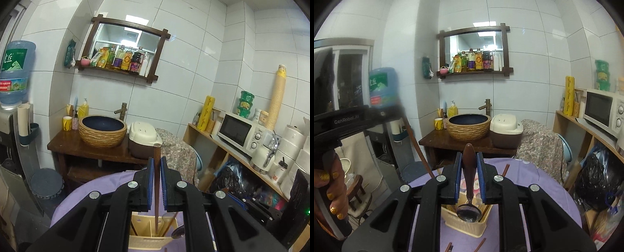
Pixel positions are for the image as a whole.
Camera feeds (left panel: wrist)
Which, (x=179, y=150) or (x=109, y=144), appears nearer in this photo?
(x=109, y=144)

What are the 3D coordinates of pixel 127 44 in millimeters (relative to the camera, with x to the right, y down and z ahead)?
(-256, -763, 954)

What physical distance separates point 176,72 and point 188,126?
628 millimetres

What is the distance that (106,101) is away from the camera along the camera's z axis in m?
1.083

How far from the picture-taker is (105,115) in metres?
1.120

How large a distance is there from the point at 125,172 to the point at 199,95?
1148 millimetres

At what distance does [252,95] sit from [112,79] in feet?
4.187

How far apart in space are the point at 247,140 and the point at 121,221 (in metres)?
1.003

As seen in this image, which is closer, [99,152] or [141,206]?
[141,206]

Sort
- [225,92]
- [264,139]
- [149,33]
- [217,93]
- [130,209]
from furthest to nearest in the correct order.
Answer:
[217,93] > [225,92] > [149,33] > [264,139] > [130,209]

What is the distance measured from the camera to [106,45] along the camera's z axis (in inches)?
35.62

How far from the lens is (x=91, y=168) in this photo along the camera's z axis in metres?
0.937

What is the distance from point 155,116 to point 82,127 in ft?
2.405

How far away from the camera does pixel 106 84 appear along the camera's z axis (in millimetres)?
1027

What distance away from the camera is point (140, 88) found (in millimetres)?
1132

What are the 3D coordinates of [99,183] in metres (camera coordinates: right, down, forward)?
(-0.259, 0.267, 0.497)

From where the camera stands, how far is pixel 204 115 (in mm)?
1186

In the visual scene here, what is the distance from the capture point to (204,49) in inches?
45.15

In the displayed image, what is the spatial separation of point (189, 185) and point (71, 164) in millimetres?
1127

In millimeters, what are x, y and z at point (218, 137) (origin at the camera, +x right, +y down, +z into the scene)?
(596, 106, 1061)

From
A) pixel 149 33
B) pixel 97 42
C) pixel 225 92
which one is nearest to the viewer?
pixel 97 42

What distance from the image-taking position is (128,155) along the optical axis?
32.52 inches

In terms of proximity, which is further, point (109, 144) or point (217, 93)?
point (217, 93)
